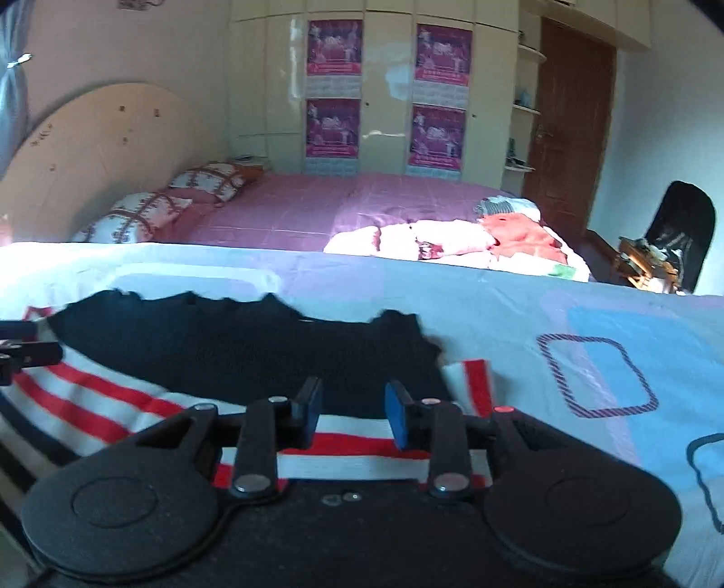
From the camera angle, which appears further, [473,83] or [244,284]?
[473,83]

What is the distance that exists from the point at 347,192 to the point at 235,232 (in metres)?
0.687

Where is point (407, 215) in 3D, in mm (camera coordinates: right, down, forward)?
(196, -353, 1229)

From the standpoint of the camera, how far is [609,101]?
2.017m

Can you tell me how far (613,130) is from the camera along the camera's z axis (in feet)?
7.069

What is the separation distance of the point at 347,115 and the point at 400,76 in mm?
485

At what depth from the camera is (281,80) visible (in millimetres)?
1998

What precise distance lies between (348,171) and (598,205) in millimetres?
2470

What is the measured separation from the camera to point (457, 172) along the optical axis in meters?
2.264

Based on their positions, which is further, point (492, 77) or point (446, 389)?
point (492, 77)

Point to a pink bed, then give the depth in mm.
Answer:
(294, 213), 1385 mm

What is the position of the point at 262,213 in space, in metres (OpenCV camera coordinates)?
(-0.404, -0.412, 1.381)

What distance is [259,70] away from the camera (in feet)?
6.397

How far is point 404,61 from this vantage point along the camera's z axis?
1854 mm

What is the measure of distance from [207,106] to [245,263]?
218.8cm

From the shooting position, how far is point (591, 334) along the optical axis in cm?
29.3

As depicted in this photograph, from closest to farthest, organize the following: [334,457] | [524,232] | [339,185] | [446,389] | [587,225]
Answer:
[334,457], [446,389], [524,232], [339,185], [587,225]

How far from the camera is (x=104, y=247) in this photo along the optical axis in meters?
0.433
